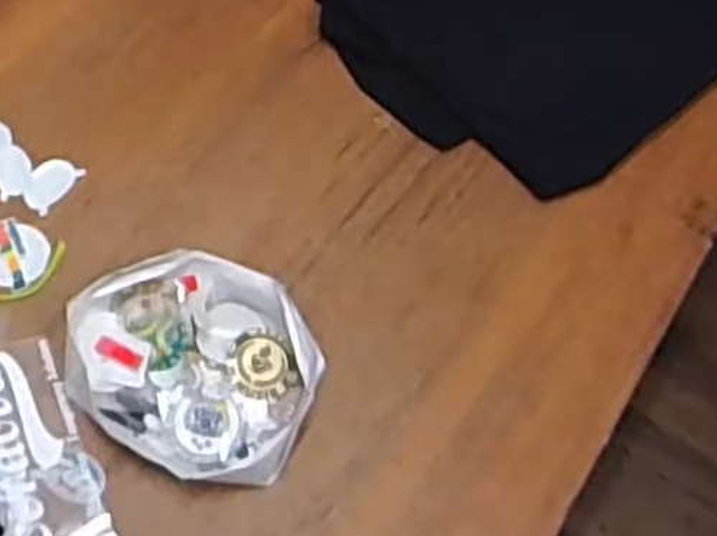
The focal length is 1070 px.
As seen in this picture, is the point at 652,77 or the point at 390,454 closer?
the point at 390,454

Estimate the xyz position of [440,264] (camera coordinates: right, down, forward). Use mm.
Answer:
(69, -4, 950)

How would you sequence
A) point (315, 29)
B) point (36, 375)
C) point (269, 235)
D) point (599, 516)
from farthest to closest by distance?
1. point (599, 516)
2. point (315, 29)
3. point (269, 235)
4. point (36, 375)

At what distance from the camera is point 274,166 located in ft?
3.175

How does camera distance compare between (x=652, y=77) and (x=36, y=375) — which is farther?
(x=652, y=77)

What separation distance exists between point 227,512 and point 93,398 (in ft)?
0.451

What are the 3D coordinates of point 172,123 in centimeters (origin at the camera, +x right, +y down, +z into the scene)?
(-17.1, -13.3, 97.8)

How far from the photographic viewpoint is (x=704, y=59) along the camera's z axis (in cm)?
101.1

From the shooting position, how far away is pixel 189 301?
873mm

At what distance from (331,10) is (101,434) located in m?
0.460

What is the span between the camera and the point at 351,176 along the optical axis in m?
0.975

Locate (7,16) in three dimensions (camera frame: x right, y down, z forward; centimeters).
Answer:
(-34.3, -24.6, 100.2)

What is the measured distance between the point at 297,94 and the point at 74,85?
0.700 ft

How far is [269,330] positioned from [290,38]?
0.315 m

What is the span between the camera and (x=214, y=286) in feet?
2.862

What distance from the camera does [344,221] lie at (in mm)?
954

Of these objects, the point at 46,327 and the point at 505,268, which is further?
the point at 505,268

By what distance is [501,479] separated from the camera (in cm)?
87.4

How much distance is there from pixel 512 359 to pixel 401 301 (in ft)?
0.326

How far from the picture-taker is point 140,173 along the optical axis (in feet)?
3.110

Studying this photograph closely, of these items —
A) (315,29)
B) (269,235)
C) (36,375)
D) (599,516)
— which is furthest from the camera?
(599,516)

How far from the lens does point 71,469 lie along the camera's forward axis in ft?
2.716

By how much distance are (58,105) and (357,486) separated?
435mm
